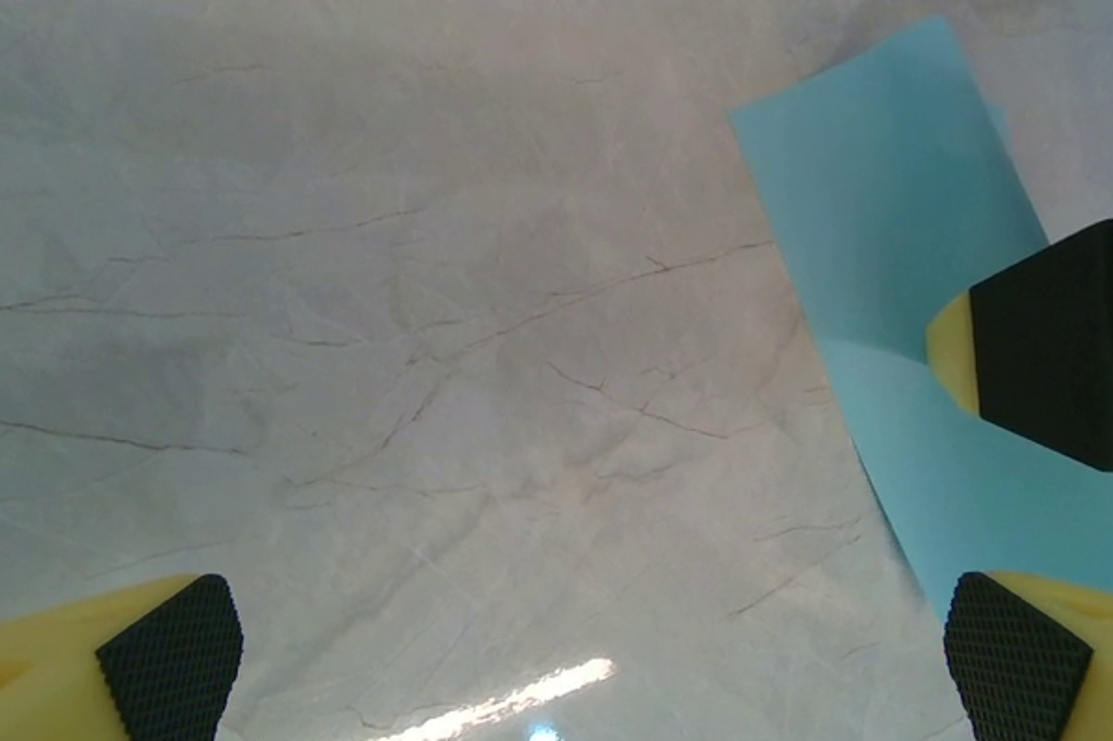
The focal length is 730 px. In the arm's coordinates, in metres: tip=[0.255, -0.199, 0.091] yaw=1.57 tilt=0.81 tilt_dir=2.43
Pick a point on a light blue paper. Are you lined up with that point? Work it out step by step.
Light blue paper: pixel (894, 197)
Where the gripper would land if it went straight down: (388, 538)
Offset right in the image ≈ 0.175 m
Offset up in the image ≈ 0.102 m
Image right, in the arm's axes = (cos(yaw), sin(yaw)) = (cos(1.57), sin(1.57)) = (0.001, 1.000)
Image up, in the arm's axes = (-sin(yaw), cos(yaw)) = (-1.000, 0.001)
Move = offset right · image right + offset up · image up = 0.175 · (0.001, 1.000) + 0.102 · (-1.000, 0.001) = (-0.102, 0.175) m
Target = tip + move = (0.255, -0.199) + (-0.102, 0.175) = (0.153, -0.024) m
Length of the move = √((-0.102)² + 0.175²) = 0.203 m
Lined up (within 0.02 m)? 0.203 ≥ 0.02, so no
